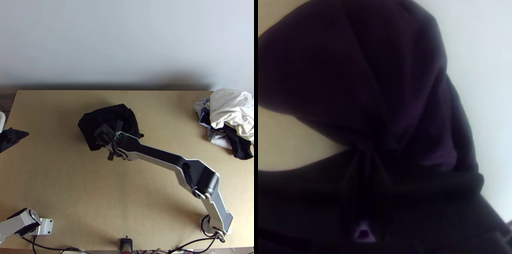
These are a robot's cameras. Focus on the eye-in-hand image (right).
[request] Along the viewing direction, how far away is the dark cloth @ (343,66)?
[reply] Looks like 0.115 meters.
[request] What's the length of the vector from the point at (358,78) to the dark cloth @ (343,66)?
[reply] ~0.016 meters
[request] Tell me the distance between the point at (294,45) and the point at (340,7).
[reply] 0.058 meters
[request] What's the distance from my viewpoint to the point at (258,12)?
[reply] It's about 0.099 meters away.
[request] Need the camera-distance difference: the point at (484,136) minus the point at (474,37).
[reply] 0.074 meters more distance.
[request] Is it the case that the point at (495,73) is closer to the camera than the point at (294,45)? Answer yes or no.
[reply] No.
